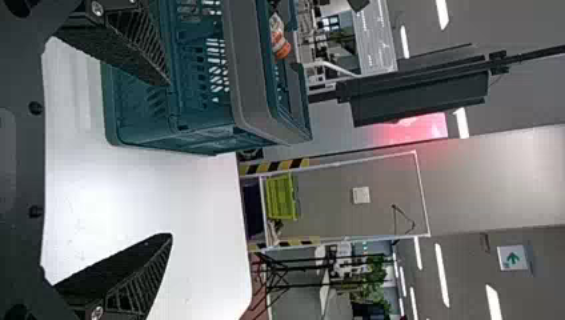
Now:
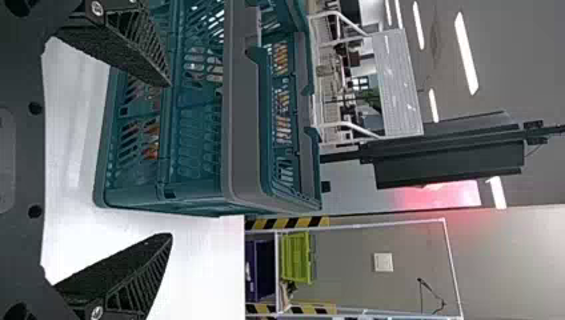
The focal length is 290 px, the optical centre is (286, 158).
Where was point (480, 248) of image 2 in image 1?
[446, 175]
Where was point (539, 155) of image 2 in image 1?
[499, 85]
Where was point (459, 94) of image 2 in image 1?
[428, 28]
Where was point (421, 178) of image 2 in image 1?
[396, 112]
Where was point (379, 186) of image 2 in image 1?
[356, 123]
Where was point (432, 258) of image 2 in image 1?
[404, 187]
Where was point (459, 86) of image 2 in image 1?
[429, 20]
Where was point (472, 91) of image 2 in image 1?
[442, 25]
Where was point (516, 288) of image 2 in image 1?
[474, 206]
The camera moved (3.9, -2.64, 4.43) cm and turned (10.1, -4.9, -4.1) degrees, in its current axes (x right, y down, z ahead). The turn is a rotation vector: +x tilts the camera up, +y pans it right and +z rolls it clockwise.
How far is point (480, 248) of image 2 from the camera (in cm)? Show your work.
Same point in image 1: (446, 175)
Lens distortion: small
Corrected for the turn = (446, 175) rotated by (-10.1, 4.9, 4.1) degrees = (482, 243)
Shift in y = 243 - 248 = -5 px, too small to triangulate
Depth ~ 193.8 cm
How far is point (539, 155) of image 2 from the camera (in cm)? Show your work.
Same point in image 1: (499, 85)
Lens distortion: small
Corrected for the turn = (499, 85) rotated by (-10.1, 4.9, 4.1) degrees = (537, 151)
Shift in y = 151 - 155 = -4 px, too small to triangulate
Depth ~ 277.2 cm
